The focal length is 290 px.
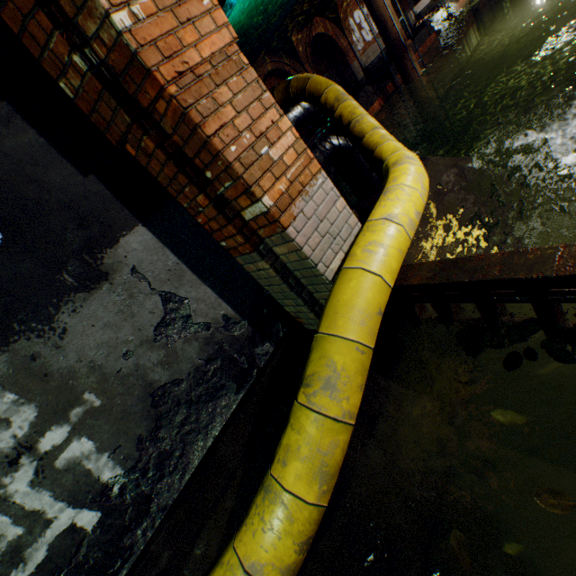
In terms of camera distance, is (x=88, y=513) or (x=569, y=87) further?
(x=569, y=87)

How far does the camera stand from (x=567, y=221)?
2500 mm

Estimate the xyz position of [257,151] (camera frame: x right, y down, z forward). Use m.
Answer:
(-0.21, -0.93, 1.96)

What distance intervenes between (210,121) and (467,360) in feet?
7.85

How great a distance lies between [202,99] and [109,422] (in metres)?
2.20

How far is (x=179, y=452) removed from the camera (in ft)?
7.36

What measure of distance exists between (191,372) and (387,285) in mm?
1662

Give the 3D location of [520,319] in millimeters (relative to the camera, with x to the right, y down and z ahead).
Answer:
(1585, 218, 1962)

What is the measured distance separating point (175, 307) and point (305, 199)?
4.31 ft

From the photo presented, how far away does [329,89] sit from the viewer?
4.56m

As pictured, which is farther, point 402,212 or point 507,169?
point 507,169

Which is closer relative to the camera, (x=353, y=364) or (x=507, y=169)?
(x=353, y=364)

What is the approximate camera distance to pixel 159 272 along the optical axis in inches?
86.9

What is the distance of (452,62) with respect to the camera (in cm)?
2248

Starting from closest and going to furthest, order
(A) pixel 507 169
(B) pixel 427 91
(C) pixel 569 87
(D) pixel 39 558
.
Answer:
(D) pixel 39 558 → (A) pixel 507 169 → (C) pixel 569 87 → (B) pixel 427 91

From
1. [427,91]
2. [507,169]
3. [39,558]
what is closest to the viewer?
[39,558]

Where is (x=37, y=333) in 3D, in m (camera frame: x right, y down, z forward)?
(-1.55, 0.28, 1.78)

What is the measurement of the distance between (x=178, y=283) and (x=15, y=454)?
1.40m

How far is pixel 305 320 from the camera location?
2.75 metres

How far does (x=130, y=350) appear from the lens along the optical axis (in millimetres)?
2078

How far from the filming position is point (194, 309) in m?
2.36

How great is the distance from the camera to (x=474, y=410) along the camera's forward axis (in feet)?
6.44

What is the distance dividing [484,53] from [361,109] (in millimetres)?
28986
